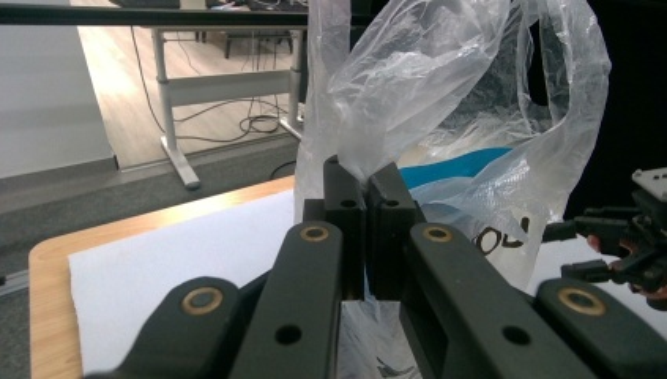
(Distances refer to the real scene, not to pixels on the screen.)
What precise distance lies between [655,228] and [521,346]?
0.423 metres

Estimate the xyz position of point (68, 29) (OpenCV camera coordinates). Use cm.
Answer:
(-98.1, -59.3, 125.5)

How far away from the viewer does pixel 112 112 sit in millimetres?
2097

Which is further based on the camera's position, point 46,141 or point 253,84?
point 253,84

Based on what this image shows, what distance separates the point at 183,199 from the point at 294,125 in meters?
0.938

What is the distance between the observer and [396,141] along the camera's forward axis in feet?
0.341

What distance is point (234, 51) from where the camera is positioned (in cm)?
332.2

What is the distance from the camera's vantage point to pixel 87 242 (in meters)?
0.466

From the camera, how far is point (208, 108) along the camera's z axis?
2378 millimetres

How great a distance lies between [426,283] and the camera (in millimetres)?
67

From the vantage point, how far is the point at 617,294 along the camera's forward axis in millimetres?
506

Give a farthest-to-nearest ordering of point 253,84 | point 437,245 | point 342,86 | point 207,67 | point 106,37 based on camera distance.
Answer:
1. point 106,37
2. point 207,67
3. point 253,84
4. point 342,86
5. point 437,245

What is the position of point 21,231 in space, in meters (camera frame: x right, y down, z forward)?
(-1.154, 0.155, 1.252)

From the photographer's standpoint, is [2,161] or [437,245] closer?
[437,245]

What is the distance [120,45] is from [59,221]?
255.9 centimetres

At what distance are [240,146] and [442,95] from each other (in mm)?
2003

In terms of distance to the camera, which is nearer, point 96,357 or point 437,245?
point 437,245

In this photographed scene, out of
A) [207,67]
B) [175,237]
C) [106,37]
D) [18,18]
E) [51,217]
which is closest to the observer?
[175,237]

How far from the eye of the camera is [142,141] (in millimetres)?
1883

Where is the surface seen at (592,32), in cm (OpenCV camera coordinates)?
(10.6, -6.4, 13.9)

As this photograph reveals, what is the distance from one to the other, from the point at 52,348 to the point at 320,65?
42.0cm

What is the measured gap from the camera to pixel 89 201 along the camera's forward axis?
1435mm

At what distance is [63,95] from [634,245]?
1.760 meters
